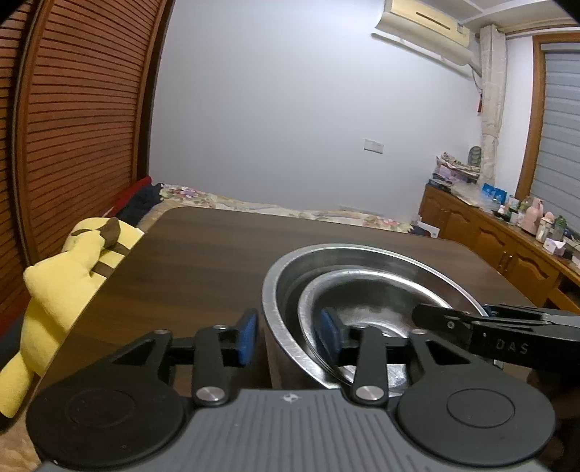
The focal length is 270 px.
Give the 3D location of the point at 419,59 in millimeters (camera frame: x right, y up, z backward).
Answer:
(1102, 1683, -1708)

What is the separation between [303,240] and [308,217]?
1.005m

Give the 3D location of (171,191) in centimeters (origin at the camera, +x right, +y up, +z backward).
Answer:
(-62.4, 31.3, -127.3)

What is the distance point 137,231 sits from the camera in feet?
1.761

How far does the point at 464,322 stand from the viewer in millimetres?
151

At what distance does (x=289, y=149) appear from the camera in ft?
6.708

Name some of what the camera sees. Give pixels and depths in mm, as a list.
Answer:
- large steel bowl [286, 275]: 189 mm
- yellow plush toy [69, 275]: 312 mm
- bench [203, 261]: 332 mm
- smaller bowl [362, 290]: 222 mm

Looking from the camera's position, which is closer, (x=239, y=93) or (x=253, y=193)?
(x=239, y=93)

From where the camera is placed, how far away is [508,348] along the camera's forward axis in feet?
0.389

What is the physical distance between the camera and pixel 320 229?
50.5 cm

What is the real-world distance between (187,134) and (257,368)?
2.172 meters

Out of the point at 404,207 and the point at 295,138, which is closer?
the point at 295,138

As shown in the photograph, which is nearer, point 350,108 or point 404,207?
point 350,108

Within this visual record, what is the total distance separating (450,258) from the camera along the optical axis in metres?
0.497

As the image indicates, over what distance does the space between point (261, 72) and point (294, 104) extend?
0.374 m

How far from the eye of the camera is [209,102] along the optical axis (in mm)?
1813

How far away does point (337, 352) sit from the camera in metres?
0.101

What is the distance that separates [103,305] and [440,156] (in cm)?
258.7
